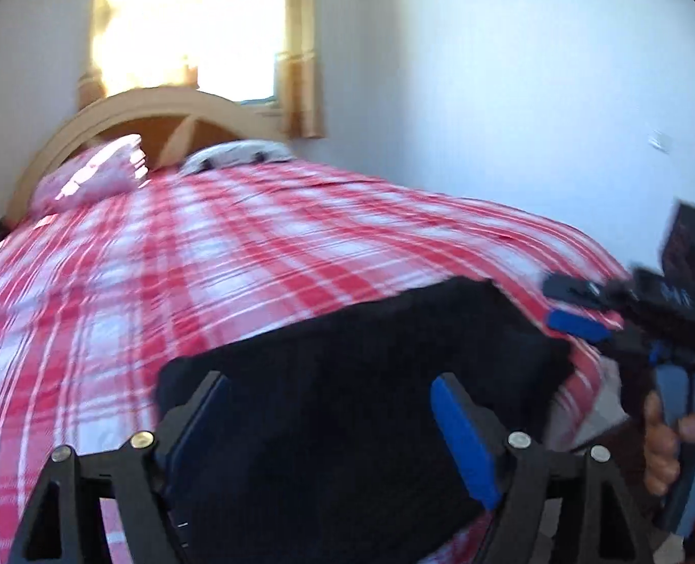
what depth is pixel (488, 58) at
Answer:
126 centimeters
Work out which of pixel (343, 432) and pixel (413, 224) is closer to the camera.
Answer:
Pixel (343, 432)
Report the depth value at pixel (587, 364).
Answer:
27 centimeters
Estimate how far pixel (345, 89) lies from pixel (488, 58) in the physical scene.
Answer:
106 centimeters
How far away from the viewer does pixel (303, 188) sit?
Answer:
93 centimeters
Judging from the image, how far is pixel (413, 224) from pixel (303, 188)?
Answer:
45 centimeters
